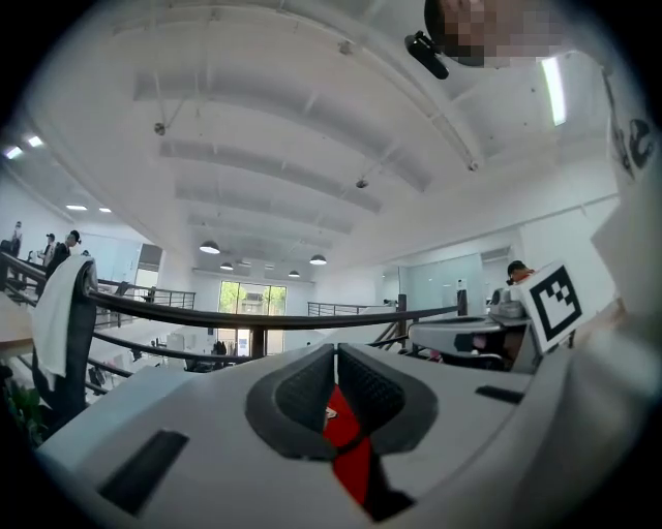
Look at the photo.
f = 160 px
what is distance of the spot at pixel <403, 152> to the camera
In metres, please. about 2.462 metres
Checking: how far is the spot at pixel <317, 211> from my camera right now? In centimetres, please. about 484.6 centimetres
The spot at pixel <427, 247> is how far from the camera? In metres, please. about 3.225 metres
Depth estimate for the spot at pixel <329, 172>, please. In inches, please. about 128.9 inches
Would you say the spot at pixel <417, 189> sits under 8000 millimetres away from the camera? yes
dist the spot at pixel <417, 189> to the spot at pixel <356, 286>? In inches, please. about 143.7 inches
